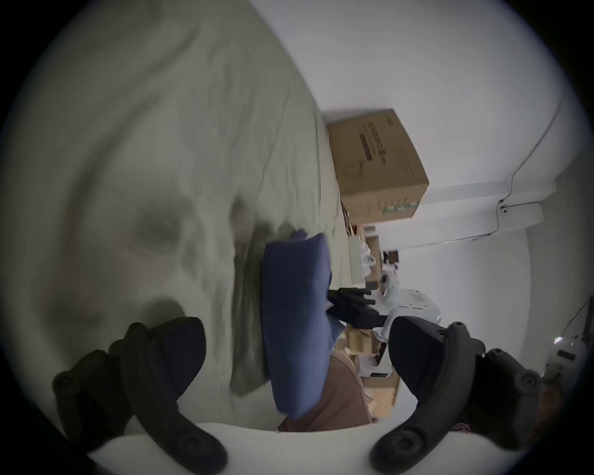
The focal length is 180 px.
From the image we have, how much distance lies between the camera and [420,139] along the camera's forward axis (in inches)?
42.49

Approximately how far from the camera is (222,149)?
0.461 ft

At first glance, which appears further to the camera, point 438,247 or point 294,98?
point 438,247

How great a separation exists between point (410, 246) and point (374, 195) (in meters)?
2.567

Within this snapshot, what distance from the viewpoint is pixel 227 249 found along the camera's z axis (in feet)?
0.438

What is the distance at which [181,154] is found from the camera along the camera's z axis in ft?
0.327

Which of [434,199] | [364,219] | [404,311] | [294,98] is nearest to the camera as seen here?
[404,311]

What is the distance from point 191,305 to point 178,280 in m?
0.018

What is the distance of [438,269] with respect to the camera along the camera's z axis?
2.572m

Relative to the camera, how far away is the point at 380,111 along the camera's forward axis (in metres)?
0.901

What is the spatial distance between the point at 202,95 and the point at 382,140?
1.056m

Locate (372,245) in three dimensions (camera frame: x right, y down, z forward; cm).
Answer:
(83.9, 7.6, 186.4)

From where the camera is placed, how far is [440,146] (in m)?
1.098

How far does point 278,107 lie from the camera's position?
279 millimetres

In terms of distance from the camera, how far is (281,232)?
227mm

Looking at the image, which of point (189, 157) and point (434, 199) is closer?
point (189, 157)

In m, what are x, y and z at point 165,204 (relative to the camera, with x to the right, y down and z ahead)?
(-0.081, -0.021, 0.087)

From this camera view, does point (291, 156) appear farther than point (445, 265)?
No

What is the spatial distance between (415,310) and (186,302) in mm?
295

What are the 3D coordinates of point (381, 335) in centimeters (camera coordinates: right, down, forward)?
(14.2, 16.4, 24.6)

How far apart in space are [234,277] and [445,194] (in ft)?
9.417

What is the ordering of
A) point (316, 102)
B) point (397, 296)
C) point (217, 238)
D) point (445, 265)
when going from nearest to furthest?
point (217, 238), point (397, 296), point (316, 102), point (445, 265)

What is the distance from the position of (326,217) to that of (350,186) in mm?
500
